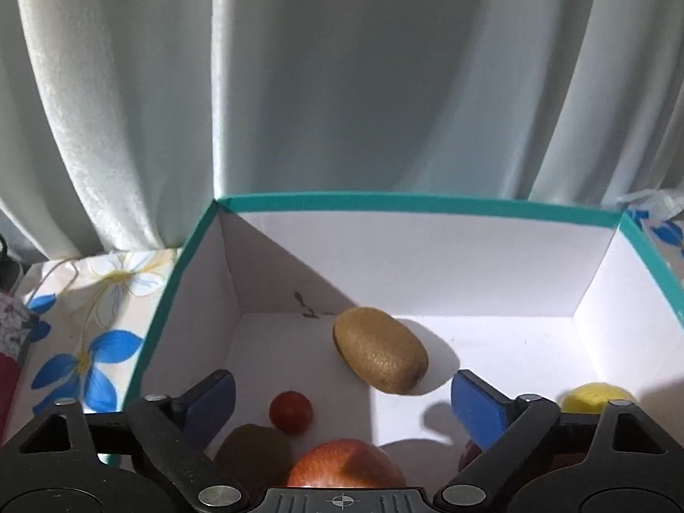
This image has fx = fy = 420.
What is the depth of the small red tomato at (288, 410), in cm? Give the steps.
Physical size ~ 2.7 cm
Opposite edges: (275, 397), (307, 428)
Size in pixels = sqrt((307 - 275)**2 + (428 - 397)**2) = 45 px
Distance from the camera = focal length * physical size / size in pixels = 420 * 2.7 / 45 = 25.2 cm
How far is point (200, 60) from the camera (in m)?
0.266
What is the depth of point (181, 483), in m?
0.062
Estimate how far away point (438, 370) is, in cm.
28.1
